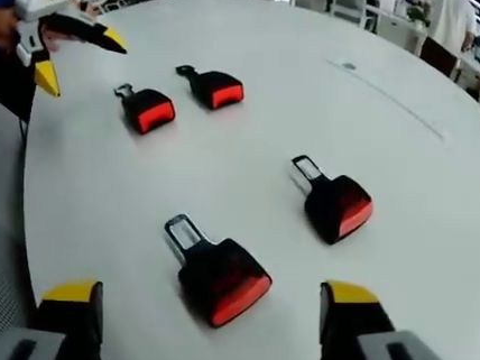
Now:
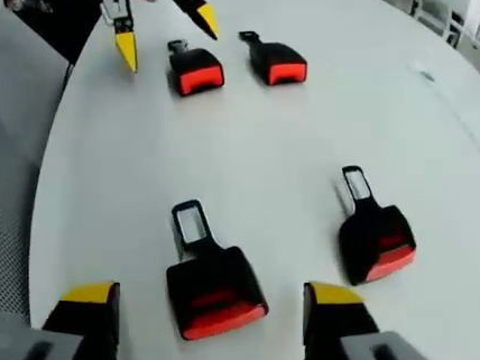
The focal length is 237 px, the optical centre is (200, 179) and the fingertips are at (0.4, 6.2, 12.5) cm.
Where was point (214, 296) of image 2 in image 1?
[227, 279]
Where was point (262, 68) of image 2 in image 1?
[204, 96]
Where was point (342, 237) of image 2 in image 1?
[308, 210]
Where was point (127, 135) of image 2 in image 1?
[100, 176]
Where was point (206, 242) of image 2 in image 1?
[202, 244]
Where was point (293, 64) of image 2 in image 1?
[230, 87]
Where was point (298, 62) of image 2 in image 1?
[235, 84]
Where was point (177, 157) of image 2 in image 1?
[151, 185]
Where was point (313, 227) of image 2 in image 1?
[281, 210]
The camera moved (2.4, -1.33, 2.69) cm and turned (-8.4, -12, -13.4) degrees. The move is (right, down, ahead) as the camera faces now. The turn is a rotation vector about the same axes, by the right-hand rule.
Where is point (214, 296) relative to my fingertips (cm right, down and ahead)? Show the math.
Same point in image 1: (227, 279)
Lens distortion: large, but it has little effect on this depth
Corrected for the turn = (227, 279) rotated by (8.4, 12, 13.4) degrees = (256, 252)
Shift in y = 252 - 296 = -44 px
Pixels from centre = 252 - 179 = 73 px
Depth = (focal length × move down - pixels from centre × move ahead) / shift = (237 × (-1.33) - 73 × 2.69) / (-44) = (-315.21 - 196.37) / (-44) = -511.58 / (-44) = 11.6 cm
Right of the camera ≈ 0.8 cm
Down from the camera ≈ 6.2 cm
Offset = (right, down, depth) - fingertips = (0.8, 6.2, 11.6) - (0.4, 6.2, 12.5) = (0.4, 0.0, -0.9) cm
If I closed now, would that point be between the fingertips? yes
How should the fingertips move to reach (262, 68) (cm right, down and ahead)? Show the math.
Same point in image 1: (204, 96)
Lens distortion: too large to triangulate
Estimated depth ≈ 22.9 cm
Right of the camera ≈ 6.7 cm
Down from the camera ≈ -11.9 cm
Offset = (right, down, depth) - fingertips = (6.7, -11.9, 22.9) - (0.4, 6.2, 12.5) = (6.3, -18.1, 10.4) cm
If I closed now, would that point be between the fingertips? no
